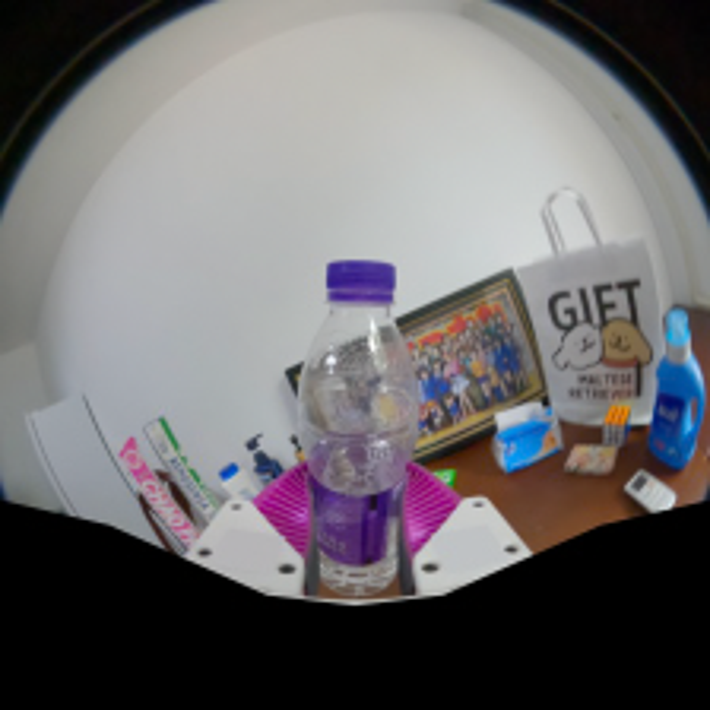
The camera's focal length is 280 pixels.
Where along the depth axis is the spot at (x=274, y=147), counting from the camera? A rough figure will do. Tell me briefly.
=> Somewhere near 0.61 meters.
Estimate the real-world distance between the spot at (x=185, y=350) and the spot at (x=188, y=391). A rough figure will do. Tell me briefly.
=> Looks like 0.13 meters.
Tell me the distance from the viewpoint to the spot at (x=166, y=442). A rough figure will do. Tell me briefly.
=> 0.50 meters from the camera.
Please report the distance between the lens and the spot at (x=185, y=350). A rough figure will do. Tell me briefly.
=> Approximately 0.74 meters.
